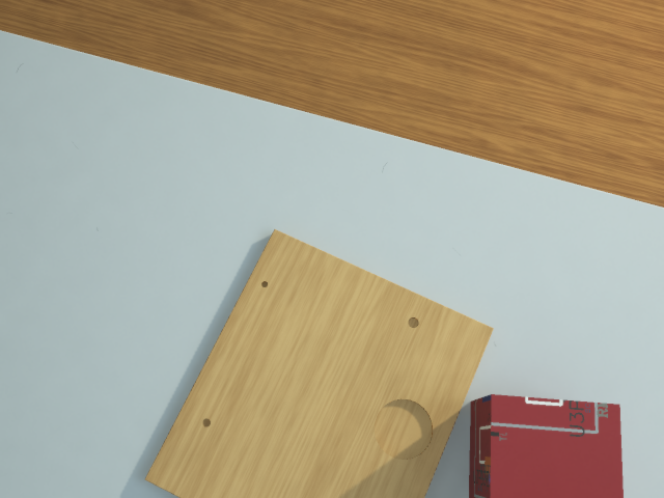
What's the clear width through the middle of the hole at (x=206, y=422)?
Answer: about 0.2 in
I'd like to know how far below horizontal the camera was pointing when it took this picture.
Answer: about 74°
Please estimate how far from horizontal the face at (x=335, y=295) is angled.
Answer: about 0°
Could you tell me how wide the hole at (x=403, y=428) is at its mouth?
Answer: about 1.5 in
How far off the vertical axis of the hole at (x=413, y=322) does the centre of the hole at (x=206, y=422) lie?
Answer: about 5.9 in
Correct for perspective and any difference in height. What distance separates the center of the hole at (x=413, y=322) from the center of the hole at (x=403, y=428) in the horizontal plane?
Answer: about 2.7 in
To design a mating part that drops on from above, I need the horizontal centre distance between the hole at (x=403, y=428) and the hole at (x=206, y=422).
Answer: about 5.0 in
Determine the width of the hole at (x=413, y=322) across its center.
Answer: about 0.3 in
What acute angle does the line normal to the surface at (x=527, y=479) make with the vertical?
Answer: about 0°
